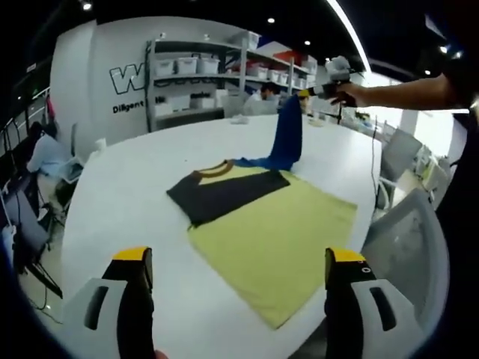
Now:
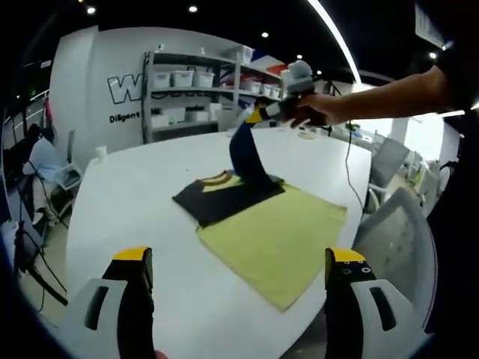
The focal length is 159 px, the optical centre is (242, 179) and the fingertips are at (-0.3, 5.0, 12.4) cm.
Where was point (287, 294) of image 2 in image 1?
[281, 310]
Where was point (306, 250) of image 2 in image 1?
[308, 256]
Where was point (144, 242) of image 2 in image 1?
[134, 241]
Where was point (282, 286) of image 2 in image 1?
[276, 300]
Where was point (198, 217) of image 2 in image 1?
[191, 214]
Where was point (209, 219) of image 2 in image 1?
[203, 217]
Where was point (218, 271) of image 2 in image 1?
[209, 276]
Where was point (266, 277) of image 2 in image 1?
[260, 288]
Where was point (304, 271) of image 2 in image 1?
[303, 282]
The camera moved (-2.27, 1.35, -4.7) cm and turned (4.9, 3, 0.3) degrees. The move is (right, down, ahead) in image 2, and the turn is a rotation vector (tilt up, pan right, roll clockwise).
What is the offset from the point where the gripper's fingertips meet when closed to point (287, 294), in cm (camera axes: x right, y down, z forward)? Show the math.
In image 1: (281, 310)
Lens distortion: too large to triangulate
Depth ≈ 20.2 cm
Right of the camera ≈ 7.3 cm
Down from the camera ≈ 18.8 cm
From the fingertips = (right, down, depth) − fingertips = (7.3, 18.8, 20.2) − (-0.3, 5.0, 12.4) = (7.6, 13.8, 7.8) cm
If I closed now, would that point be between the fingertips? no
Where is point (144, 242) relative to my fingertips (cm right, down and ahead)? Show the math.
In image 1: (134, 241)
Lens distortion: too large to triangulate
Depth ≈ 26.7 cm
Right of the camera ≈ -20.6 cm
Down from the camera ≈ 13.3 cm
From the fingertips = (right, down, depth) − fingertips = (-20.6, 13.3, 26.7) − (-0.3, 5.0, 12.4) = (-20.3, 8.3, 14.3) cm
If I closed now, would that point be between the fingertips? no
